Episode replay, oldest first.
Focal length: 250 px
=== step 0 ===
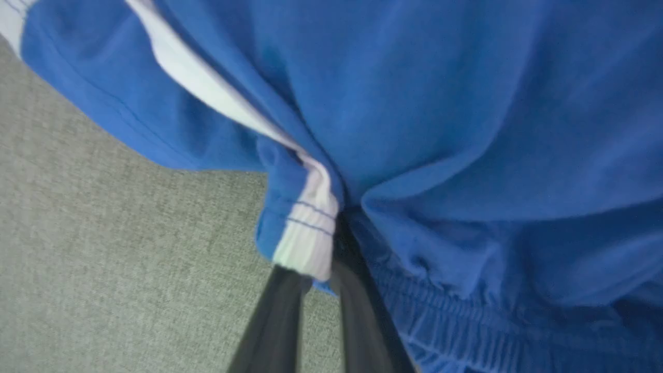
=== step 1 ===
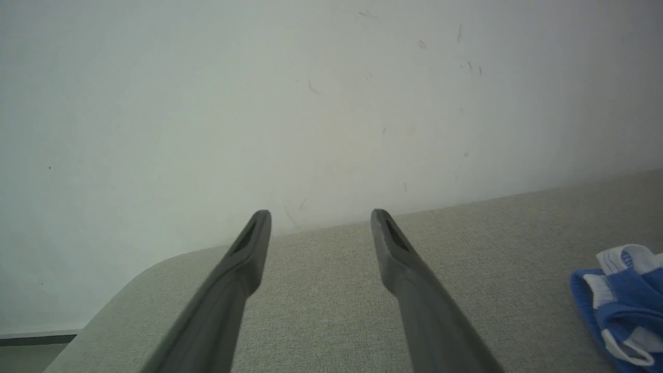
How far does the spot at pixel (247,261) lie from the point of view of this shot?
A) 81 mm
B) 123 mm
A) 81 mm
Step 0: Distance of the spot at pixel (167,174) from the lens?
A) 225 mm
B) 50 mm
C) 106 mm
C) 106 mm
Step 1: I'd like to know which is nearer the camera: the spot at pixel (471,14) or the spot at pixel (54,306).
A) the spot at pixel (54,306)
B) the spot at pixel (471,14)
B) the spot at pixel (471,14)
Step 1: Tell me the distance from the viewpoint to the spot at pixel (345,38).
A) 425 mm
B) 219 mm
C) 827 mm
A) 425 mm
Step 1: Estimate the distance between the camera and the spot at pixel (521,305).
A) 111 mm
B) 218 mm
B) 218 mm
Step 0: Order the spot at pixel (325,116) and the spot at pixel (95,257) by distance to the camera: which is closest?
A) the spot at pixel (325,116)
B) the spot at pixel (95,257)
A) the spot at pixel (325,116)
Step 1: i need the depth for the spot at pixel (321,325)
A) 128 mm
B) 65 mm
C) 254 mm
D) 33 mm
C) 254 mm
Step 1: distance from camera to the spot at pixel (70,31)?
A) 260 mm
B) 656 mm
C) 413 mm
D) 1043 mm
C) 413 mm
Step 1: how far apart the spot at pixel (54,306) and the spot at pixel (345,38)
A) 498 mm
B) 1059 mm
B) 1059 mm
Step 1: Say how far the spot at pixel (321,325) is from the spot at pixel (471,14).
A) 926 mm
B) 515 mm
B) 515 mm
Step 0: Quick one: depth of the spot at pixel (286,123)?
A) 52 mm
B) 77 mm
B) 77 mm
